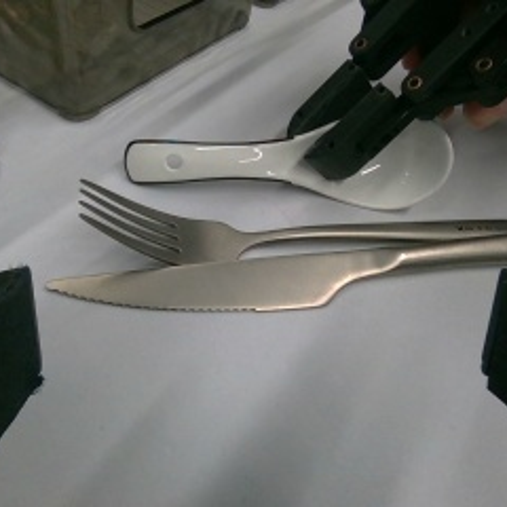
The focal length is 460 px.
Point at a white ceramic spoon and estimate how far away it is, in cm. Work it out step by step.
Location: (277, 163)
Endpoints: (125, 165), (451, 165)
Apparent span = 451 - 125 = 326 px
True span ≈ 14.4 cm
Distance = focal length * true span / apparent span = 460 * 14.4 / 326 = 20.3 cm
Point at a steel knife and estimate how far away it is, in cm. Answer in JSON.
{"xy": [301, 277], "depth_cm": 17.3}
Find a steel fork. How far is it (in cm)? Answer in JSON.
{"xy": [237, 239], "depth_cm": 17.9}
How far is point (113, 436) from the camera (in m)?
0.130
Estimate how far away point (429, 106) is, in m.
0.170
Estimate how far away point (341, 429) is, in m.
0.141
